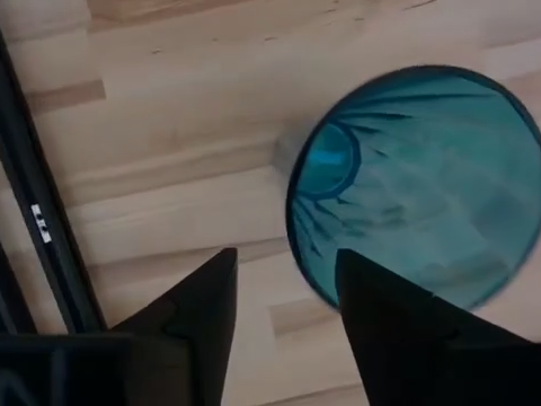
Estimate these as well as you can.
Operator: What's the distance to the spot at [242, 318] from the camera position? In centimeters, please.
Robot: approx. 29.7 cm
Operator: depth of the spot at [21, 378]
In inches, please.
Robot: approx. 1.3 in
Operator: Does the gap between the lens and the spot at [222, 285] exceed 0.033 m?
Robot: yep
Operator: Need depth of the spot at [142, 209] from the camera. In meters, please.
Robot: approx. 0.271 m
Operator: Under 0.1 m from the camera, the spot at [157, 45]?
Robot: nope
